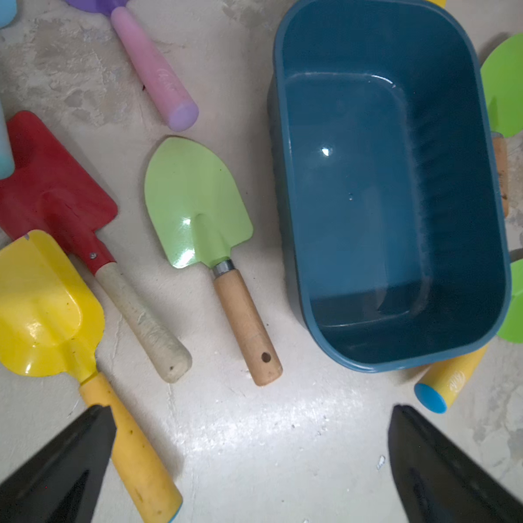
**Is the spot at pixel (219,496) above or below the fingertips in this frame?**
below

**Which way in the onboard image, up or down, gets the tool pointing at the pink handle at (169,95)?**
up

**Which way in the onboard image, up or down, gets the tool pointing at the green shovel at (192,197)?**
up

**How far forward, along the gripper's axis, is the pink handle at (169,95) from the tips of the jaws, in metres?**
0.166

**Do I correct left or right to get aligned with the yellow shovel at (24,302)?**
left

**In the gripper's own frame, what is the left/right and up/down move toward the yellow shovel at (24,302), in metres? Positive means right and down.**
(-0.149, 0.025)

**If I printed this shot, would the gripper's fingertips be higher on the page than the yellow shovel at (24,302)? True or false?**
false

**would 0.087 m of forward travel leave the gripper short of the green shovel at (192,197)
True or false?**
true

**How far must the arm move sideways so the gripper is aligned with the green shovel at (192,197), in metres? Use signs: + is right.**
-0.047

